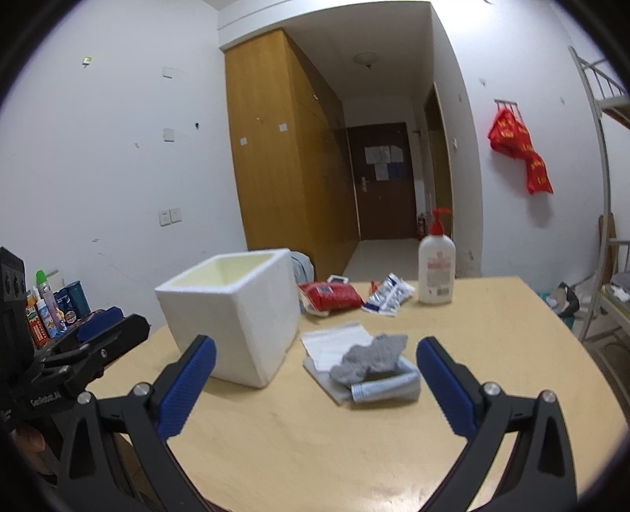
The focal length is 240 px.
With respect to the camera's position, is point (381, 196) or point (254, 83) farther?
point (381, 196)

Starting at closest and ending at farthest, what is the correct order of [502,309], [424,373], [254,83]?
[424,373], [502,309], [254,83]

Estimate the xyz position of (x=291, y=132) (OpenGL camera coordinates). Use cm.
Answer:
(-17.7, 101.7, -159.4)

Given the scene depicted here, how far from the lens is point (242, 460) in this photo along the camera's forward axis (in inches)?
7.89

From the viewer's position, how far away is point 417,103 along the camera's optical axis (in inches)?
107.52

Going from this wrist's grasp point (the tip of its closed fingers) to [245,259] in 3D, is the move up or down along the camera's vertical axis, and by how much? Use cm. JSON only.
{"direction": "up", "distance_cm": 5.3}

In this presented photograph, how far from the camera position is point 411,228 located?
3.931 m

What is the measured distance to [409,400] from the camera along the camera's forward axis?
258 millimetres

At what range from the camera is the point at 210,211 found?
1.580 metres

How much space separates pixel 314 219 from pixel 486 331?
1.694m

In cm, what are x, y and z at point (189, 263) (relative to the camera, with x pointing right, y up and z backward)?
(-80.1, 3.0, -139.2)

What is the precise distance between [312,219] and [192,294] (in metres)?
1.677

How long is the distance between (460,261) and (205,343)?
233.9 centimetres

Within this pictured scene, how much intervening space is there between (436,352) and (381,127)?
4.324 meters

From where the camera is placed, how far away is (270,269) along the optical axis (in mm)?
352

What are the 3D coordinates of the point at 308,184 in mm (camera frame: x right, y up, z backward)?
(-60, 661, -1816)

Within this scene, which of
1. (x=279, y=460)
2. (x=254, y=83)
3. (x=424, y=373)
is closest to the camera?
(x=424, y=373)

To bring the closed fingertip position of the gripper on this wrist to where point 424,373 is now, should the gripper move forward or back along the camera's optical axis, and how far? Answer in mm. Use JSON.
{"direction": "back", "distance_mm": 32}

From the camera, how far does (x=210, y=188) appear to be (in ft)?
5.127

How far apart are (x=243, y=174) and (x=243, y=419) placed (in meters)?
1.894

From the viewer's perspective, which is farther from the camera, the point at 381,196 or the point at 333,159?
the point at 381,196

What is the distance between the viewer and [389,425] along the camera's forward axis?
229mm

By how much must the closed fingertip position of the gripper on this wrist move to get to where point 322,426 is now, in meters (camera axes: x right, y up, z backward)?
(0.007, -0.153, -0.115)

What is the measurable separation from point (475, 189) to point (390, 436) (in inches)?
68.17

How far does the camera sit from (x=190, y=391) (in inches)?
3.05

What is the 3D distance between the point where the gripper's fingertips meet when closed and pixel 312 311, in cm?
37.3

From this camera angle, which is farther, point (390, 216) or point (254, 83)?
point (390, 216)
